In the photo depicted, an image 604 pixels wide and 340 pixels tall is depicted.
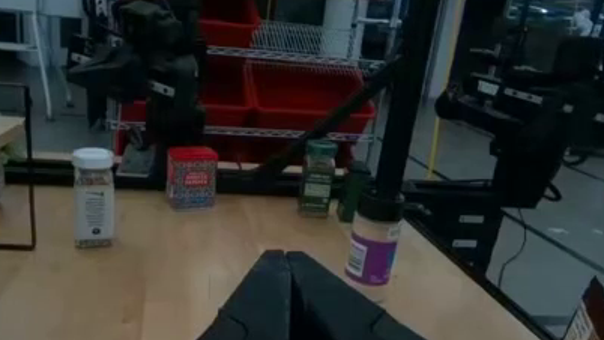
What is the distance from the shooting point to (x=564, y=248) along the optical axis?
2883 mm

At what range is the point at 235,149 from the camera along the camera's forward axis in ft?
6.927

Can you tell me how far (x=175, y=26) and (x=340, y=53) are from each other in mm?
1889

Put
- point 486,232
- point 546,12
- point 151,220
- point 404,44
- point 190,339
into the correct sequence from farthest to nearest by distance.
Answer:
point 546,12 → point 486,232 → point 404,44 → point 151,220 → point 190,339

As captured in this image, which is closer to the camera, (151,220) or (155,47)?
(155,47)

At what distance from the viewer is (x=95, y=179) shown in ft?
1.674

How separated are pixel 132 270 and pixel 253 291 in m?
0.458

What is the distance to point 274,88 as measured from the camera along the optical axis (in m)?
2.244

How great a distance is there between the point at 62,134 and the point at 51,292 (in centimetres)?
354.5

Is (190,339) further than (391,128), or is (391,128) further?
(391,128)

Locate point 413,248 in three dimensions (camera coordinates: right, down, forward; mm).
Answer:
(145, 105, 658)

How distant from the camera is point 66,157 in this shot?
2.612ft

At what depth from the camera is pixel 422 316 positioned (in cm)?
49.7

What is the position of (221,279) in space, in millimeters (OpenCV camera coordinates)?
(-86, 116, 508)

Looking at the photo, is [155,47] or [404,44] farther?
[404,44]

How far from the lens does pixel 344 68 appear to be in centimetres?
221.5

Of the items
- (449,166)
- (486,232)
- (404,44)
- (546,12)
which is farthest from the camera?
(546,12)

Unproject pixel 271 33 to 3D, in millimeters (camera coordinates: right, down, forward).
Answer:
(-143, -601, 2181)

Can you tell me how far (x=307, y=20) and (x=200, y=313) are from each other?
7.171 feet

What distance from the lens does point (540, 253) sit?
278.5 centimetres

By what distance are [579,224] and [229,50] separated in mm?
2598

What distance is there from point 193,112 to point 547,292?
2161mm

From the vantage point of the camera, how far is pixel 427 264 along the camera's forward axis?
61.7cm
